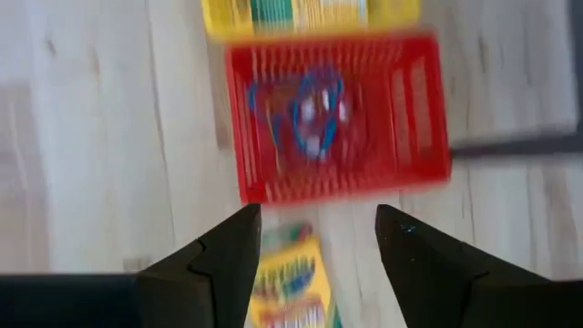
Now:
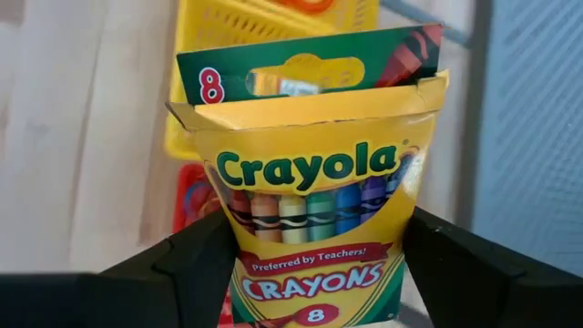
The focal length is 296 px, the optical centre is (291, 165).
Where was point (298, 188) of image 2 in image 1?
out of view
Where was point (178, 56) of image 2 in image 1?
out of view
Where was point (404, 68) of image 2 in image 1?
out of view
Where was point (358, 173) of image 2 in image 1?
out of view
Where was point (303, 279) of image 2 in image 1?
out of view
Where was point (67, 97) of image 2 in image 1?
[136, 33]
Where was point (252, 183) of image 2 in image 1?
out of view
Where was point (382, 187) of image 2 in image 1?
moved
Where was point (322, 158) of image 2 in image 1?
out of view
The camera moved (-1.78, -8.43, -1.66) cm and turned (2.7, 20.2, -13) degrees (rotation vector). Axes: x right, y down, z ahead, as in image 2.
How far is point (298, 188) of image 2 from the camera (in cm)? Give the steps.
Match in image 1: out of view, so can't triangulate
Depth: about 7.8 cm
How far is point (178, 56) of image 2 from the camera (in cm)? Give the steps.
Match in image 1: out of view, so can't triangulate
Depth: about 7.4 cm
